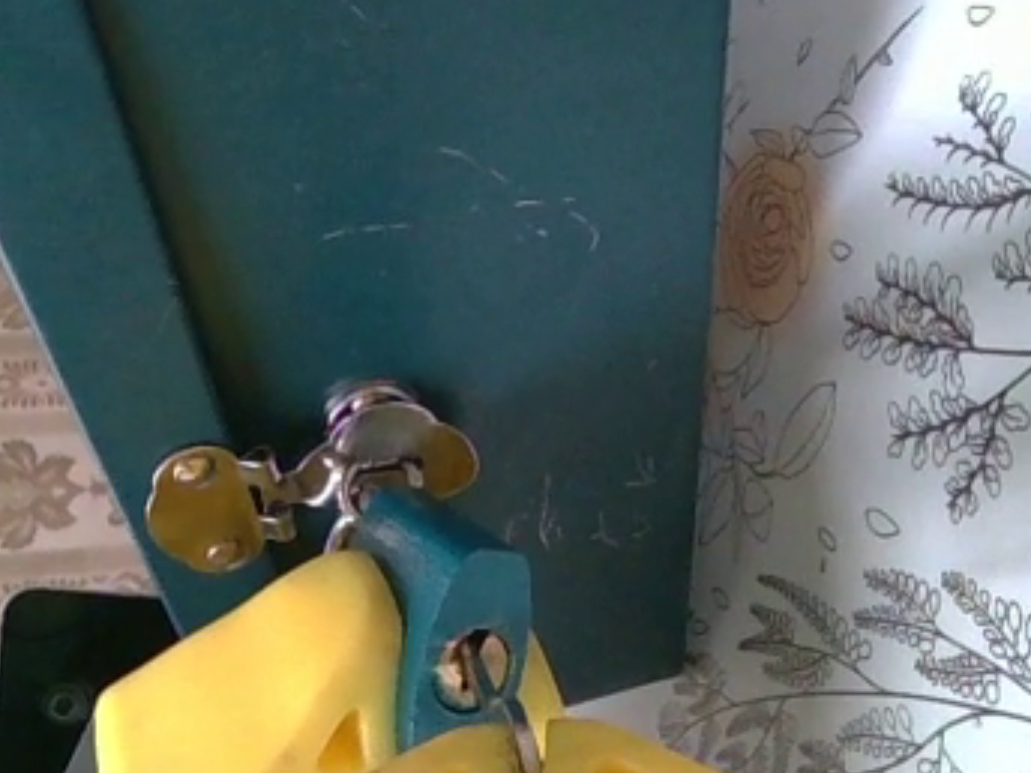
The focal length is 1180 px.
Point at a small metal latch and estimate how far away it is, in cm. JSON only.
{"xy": [220, 504], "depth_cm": 13.4}
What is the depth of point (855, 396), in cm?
15.7
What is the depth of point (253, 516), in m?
0.14
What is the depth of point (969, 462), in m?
0.14
